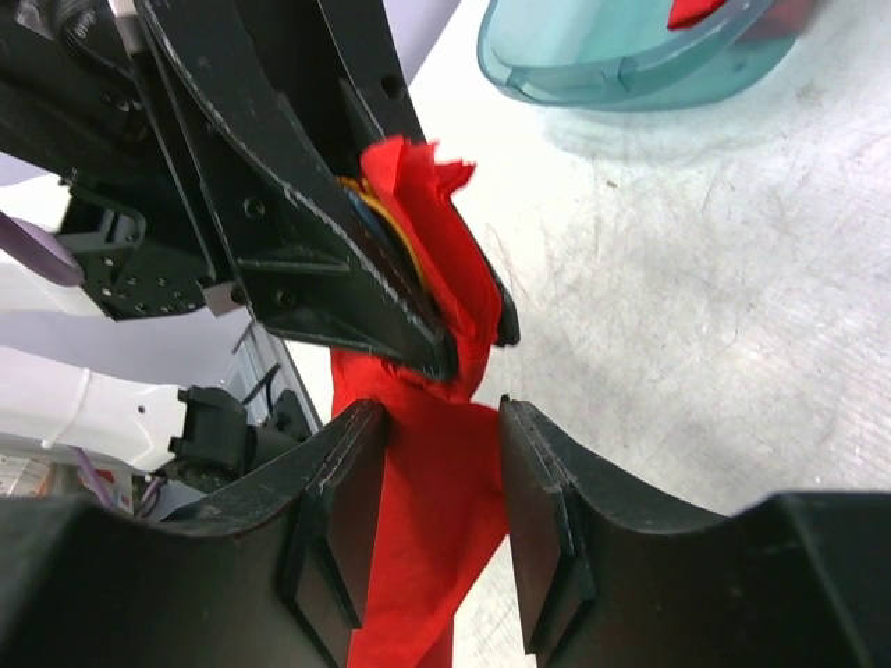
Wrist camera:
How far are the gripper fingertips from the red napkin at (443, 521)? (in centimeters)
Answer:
3.4 cm
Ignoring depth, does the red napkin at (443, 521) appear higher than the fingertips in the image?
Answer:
no
